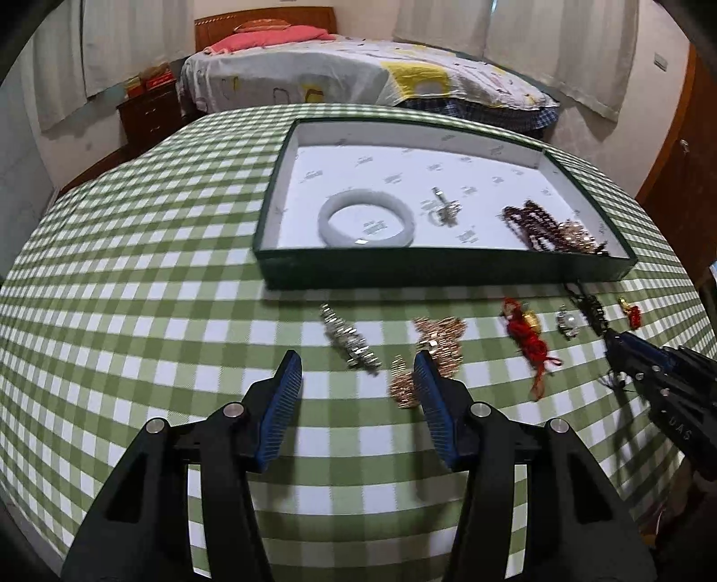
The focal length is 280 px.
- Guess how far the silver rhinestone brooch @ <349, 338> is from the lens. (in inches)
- About 5.6 in from the camera.
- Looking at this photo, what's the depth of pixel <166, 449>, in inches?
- Around 2.0 in.
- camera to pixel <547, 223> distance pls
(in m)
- 0.208 m or so.
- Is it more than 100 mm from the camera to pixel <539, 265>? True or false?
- true
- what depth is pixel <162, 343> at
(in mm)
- Pixel <162, 343> sits about 132 mm away.
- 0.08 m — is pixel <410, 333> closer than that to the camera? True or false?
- false
